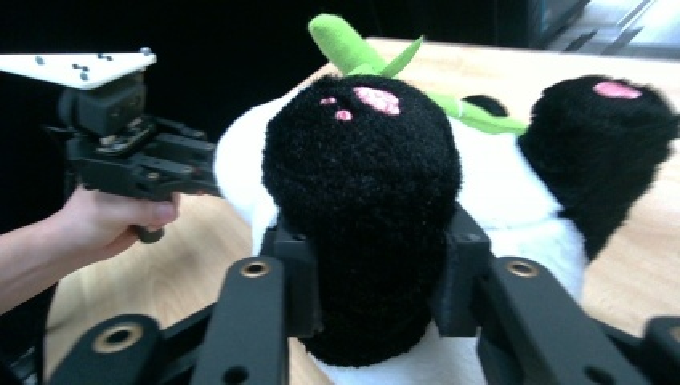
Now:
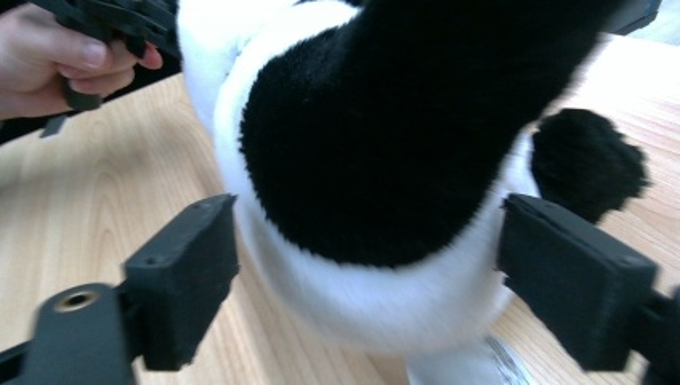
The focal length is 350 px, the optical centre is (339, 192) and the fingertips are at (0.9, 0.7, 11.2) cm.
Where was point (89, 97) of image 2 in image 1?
[157, 231]
